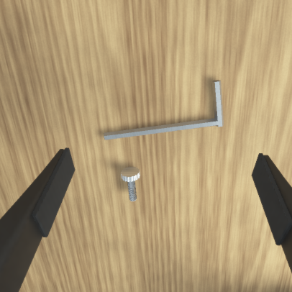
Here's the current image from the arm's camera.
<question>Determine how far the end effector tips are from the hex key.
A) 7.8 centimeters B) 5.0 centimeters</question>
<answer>B</answer>
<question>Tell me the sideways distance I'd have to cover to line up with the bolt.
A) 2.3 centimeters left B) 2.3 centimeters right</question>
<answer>A</answer>
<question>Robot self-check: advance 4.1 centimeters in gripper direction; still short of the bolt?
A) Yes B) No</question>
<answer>B</answer>
